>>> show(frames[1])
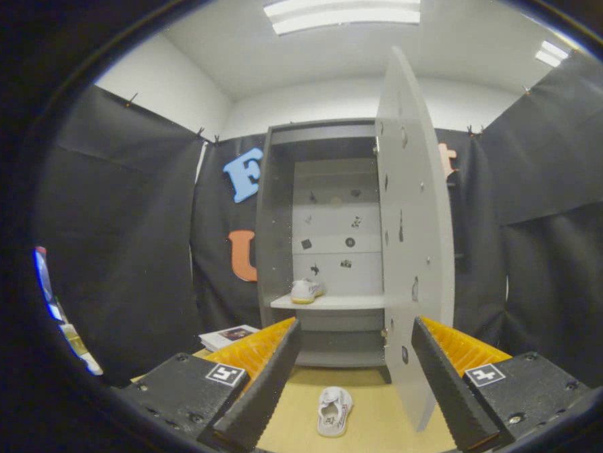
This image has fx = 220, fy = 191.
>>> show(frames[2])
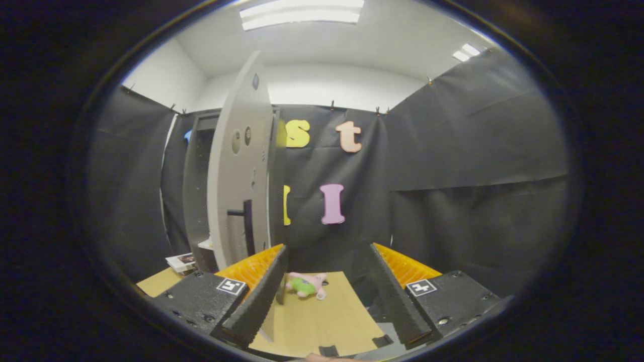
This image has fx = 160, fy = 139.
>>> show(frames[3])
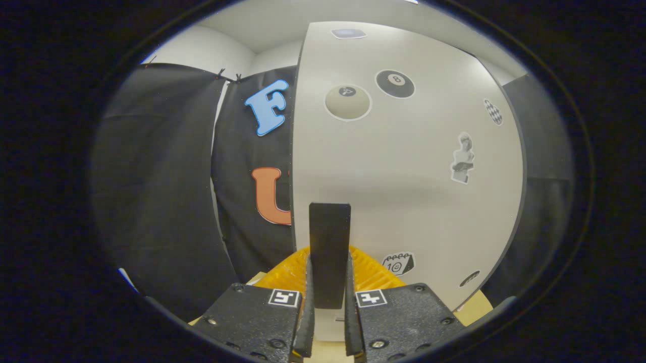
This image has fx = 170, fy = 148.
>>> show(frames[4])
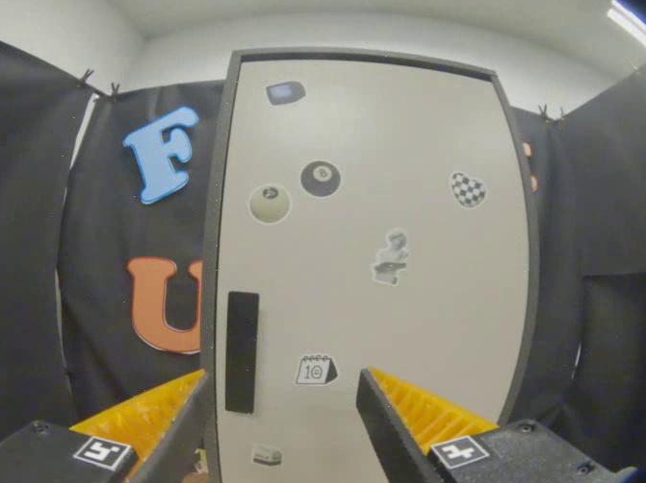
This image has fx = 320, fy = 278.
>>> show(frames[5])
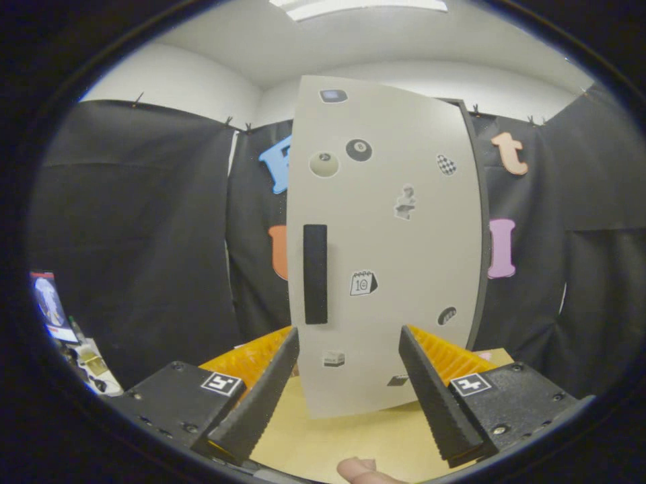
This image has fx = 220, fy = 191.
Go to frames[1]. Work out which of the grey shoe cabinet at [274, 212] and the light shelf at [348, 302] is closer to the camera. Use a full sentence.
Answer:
Looking at the grey shoe cabinet at [274, 212] and the light shelf at [348, 302], the camera sits closer to the light shelf.
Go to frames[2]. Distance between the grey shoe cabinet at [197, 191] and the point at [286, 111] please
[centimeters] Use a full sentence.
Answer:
The segment joining the grey shoe cabinet at [197, 191] and the point at [286, 111] has a length of 91.2cm.
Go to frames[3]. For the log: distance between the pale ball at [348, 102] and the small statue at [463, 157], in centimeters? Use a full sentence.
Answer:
The pale ball at [348, 102] and the small statue at [463, 157] sit about 14.3cm from each other.
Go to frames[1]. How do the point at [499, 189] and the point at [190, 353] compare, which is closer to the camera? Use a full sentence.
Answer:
When the point at [499, 189] and the point at [190, 353] are compared by distance to the camera, the closer is the point at [499, 189].
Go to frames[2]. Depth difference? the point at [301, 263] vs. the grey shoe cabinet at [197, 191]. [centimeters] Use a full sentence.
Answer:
The depth offset of the point at [301, 263] relative to the grey shoe cabinet at [197, 191] is 51.7cm.
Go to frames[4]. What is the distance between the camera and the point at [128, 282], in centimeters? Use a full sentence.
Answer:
The point at [128, 282] appears at a camera distance of 93.8cm.
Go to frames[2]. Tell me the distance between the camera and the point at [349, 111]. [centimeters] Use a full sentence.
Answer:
The distance between the camera and the point at [349, 111] comes out to 112.6cm.
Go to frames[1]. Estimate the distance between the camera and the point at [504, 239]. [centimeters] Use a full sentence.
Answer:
The point at [504, 239] lies at roughly 79.6cm from the camera.
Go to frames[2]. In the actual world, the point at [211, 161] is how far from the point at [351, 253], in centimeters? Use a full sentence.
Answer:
The vector from the point at [211, 161] to the point at [351, 253] has a length of 115.2cm.
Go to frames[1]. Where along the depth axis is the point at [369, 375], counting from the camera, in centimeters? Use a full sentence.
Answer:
The point at [369, 375] is at a depth of 55.8cm.
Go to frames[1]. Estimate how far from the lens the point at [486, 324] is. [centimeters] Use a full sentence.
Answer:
Looking through the camera, the point at [486, 324] is about 78.2cm away.
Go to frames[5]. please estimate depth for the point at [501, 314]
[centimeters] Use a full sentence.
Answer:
The estimated depth of the point at [501, 314] from the camera is 74.4cm.
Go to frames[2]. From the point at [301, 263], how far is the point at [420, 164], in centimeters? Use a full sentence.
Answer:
Going straight from the point at [301, 263] to the point at [420, 164] covers 107.7cm.
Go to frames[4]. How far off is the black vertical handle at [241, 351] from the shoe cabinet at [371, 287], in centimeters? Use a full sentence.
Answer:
The shoe cabinet at [371, 287] and the black vertical handle at [241, 351] are 15.1cm apart.
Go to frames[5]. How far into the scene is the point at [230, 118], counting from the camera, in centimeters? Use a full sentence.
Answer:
The point at [230, 118] sits 102.3cm from the camera.
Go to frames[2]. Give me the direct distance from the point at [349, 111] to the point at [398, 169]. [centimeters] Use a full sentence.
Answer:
The distance separating the point at [349, 111] and the point at [398, 169] is roughly 61.9cm.
